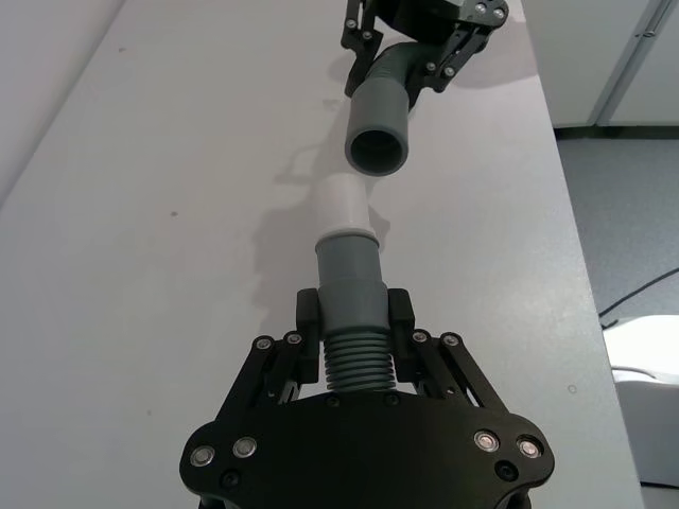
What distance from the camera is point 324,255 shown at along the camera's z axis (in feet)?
0.536

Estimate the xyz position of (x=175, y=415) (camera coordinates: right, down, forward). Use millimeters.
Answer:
(-100, 98, 255)

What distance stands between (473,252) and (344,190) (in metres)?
0.182

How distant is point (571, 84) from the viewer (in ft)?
4.135

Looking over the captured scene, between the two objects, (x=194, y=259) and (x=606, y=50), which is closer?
(x=194, y=259)

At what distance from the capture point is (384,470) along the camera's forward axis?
94 mm

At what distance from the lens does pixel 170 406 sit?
258 millimetres

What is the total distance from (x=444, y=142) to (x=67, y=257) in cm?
33.8

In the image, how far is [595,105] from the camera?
131.9cm

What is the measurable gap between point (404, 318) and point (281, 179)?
247mm

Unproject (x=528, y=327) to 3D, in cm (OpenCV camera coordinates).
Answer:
(13.0, 4.9, 28.4)

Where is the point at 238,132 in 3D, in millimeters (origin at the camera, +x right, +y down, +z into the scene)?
(-98, -121, 407)

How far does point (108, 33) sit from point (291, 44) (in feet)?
0.765

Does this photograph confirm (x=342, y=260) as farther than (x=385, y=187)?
No

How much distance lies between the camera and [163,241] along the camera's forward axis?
0.336m

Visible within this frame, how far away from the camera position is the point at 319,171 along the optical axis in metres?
0.373

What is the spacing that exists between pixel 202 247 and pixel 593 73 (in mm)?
1351

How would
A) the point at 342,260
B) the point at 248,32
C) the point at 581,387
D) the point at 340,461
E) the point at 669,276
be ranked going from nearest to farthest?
the point at 340,461 → the point at 342,260 → the point at 581,387 → the point at 248,32 → the point at 669,276

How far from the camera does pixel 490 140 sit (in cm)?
39.3

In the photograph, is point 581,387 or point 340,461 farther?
point 581,387

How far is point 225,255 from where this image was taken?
326mm

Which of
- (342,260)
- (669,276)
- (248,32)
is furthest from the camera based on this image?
(669,276)

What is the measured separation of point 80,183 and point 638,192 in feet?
4.991
